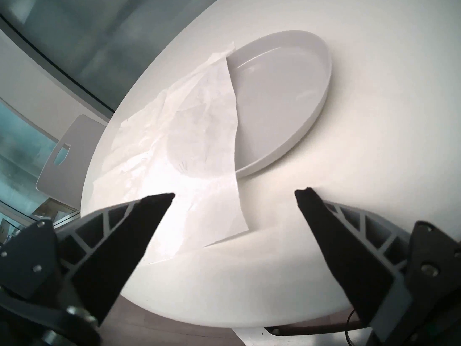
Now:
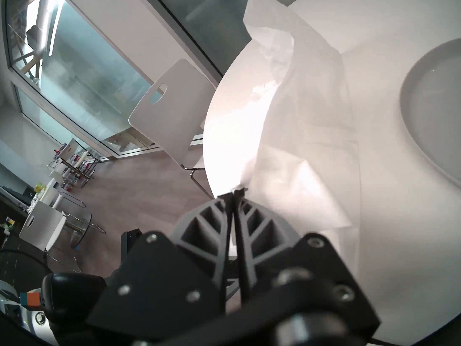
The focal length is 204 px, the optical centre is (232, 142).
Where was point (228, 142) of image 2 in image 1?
[96, 184]
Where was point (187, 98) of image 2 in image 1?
[93, 151]
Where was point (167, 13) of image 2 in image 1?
[61, 74]
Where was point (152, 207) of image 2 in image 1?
hidden
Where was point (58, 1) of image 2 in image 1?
out of view
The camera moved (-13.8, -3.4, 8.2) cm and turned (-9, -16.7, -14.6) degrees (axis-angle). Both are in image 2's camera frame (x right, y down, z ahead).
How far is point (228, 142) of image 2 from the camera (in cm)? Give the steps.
In image 1: (96, 184)
Lens distortion: too large to triangulate
Depth by eye ≈ 33.7 cm
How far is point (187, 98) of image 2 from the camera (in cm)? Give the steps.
In image 1: (93, 151)
Lens distortion: too large to triangulate
Depth by eye ≈ 101.1 cm
